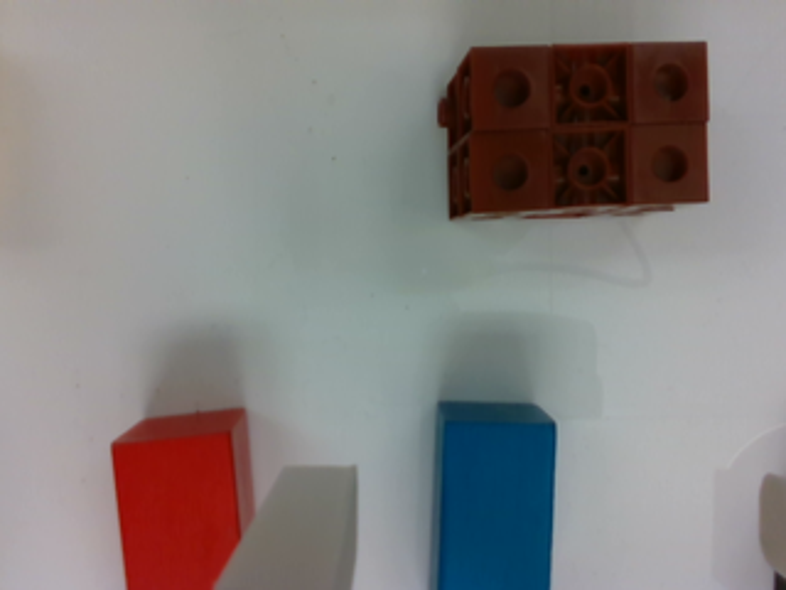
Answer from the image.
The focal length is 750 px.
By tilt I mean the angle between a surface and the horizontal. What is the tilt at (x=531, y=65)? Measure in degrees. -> 2
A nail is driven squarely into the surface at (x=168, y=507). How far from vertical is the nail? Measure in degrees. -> 1
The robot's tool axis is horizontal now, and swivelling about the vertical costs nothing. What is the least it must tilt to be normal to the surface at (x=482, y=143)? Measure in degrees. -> 85
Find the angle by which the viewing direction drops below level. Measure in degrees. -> 86
